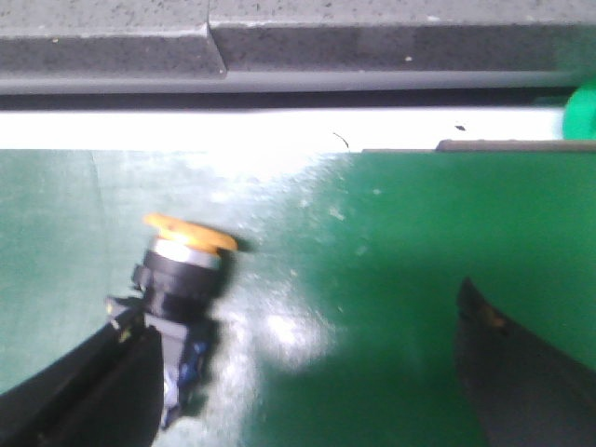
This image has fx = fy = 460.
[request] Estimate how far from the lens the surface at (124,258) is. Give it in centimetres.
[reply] Estimated at 20.3 centimetres.
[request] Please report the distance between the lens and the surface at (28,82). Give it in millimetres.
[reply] Around 252 millimetres.
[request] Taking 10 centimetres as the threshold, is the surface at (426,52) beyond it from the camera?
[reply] yes
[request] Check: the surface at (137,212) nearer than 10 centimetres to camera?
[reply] no
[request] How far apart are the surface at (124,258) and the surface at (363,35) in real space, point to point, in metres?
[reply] approx 0.146 metres
